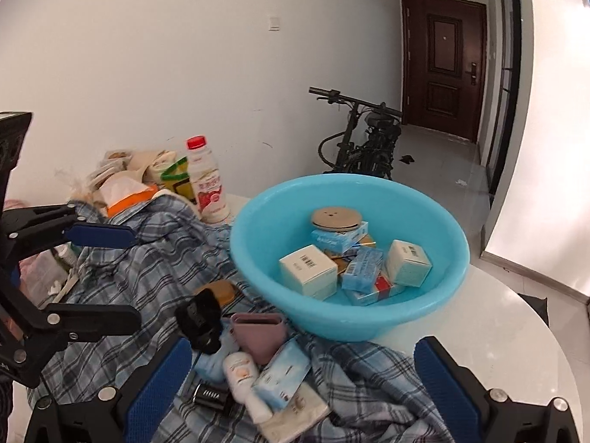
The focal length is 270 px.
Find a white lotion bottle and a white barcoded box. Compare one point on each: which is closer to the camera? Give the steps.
White lotion bottle: at (241, 369), depth ≈ 27.9 cm
White barcoded box: at (307, 272), depth ≈ 34.9 cm
Comparison: 27.9 < 34.9
Closer to the camera: white lotion bottle
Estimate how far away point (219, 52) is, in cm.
81.3
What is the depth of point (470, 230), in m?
1.62
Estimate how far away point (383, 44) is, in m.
2.12
